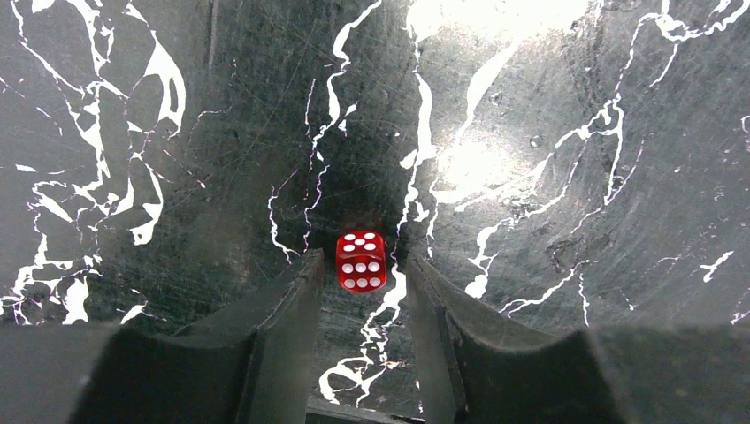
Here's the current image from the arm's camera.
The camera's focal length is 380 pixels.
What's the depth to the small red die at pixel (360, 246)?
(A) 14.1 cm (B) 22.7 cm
A

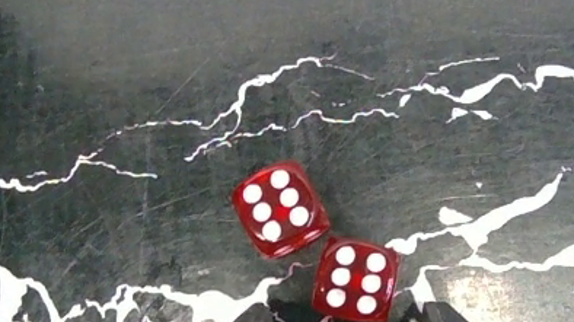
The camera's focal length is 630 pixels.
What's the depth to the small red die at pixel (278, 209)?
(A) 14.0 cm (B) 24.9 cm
A

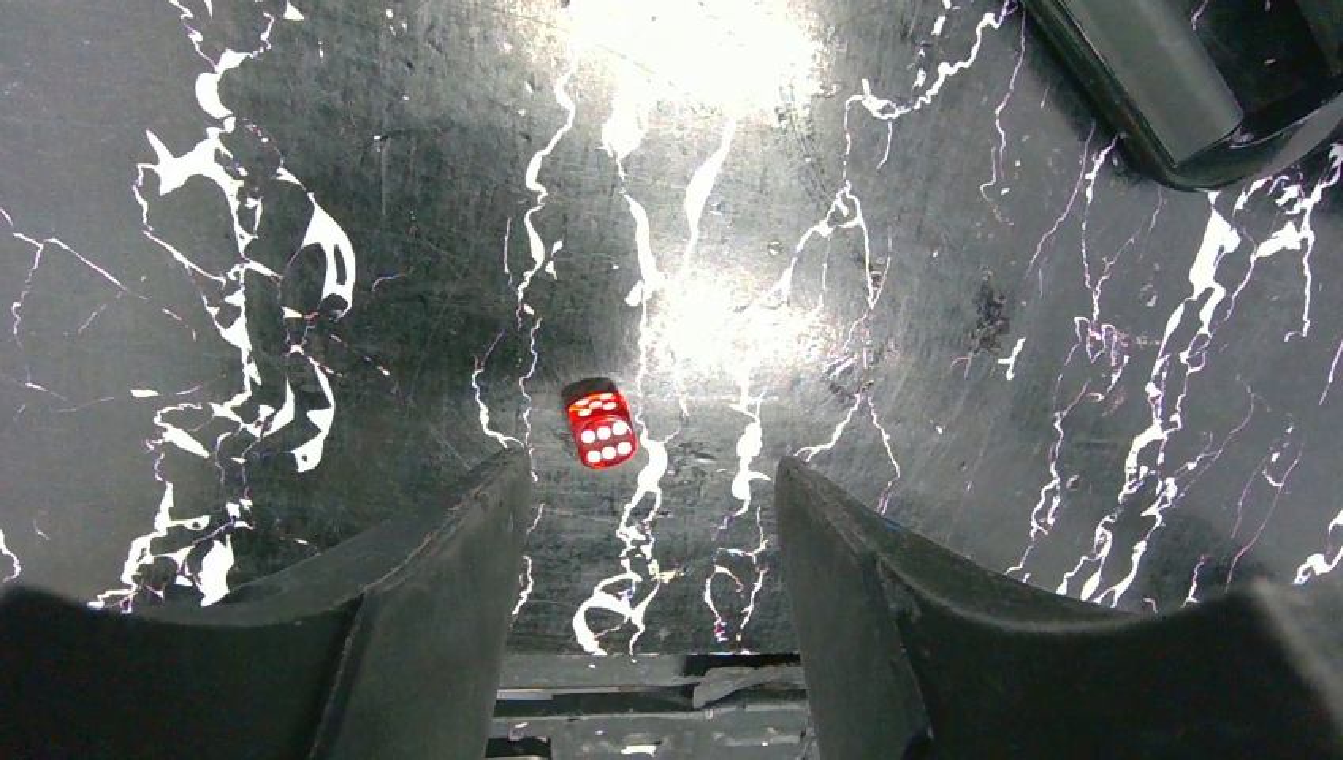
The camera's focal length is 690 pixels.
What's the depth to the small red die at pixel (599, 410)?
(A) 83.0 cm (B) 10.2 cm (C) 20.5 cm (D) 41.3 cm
C

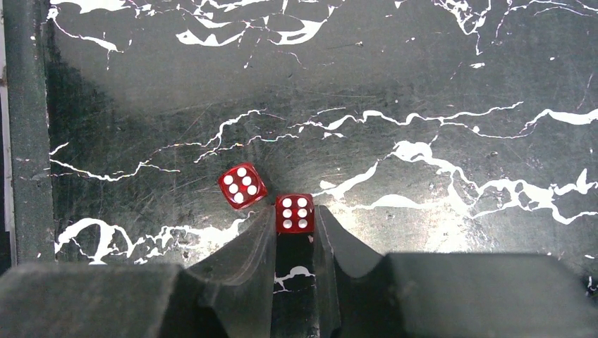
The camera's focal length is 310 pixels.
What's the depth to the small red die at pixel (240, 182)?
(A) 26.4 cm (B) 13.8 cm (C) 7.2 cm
B

